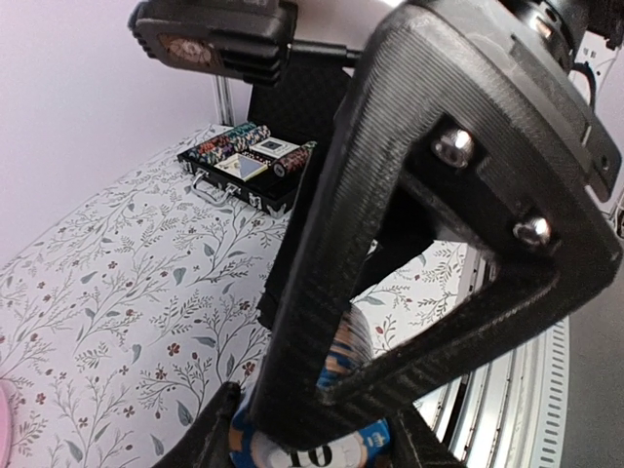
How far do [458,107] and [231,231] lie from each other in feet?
1.617

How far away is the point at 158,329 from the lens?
1.229 ft

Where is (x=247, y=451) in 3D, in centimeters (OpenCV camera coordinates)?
(-1.5, 5.4, 6.7)

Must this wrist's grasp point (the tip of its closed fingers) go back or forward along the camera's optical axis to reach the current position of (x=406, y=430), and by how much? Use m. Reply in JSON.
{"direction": "back", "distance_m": 0.028}

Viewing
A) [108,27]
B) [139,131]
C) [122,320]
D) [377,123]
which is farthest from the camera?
[139,131]

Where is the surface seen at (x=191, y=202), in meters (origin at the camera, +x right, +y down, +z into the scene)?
(-0.213, -0.050, 0.579)

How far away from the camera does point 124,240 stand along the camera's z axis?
0.502 metres

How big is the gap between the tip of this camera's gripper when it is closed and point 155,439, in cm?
28.5

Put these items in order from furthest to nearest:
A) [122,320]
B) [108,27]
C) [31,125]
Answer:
[108,27], [31,125], [122,320]

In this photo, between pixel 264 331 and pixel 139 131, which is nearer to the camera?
pixel 264 331

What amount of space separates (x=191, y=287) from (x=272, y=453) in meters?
0.393

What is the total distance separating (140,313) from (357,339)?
385mm

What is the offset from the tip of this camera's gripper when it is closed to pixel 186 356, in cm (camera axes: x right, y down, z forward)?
(-14.1, 9.4, 25.4)

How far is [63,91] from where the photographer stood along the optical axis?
47.1 cm

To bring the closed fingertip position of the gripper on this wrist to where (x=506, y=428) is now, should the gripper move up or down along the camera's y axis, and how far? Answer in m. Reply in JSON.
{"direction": "down", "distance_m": 0.155}

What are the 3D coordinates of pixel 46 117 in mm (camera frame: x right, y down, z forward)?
(-483, -207, 457)

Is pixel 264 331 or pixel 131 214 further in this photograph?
pixel 131 214

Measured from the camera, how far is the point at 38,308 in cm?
38.5

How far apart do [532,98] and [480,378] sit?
363 millimetres

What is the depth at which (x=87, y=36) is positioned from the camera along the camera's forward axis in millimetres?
465

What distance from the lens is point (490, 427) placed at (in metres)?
0.265

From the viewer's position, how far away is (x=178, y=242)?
1.628 ft

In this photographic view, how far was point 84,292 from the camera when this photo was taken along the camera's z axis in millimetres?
415

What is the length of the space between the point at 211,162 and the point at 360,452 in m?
0.623

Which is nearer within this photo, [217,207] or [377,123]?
[377,123]

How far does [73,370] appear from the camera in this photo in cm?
31.7
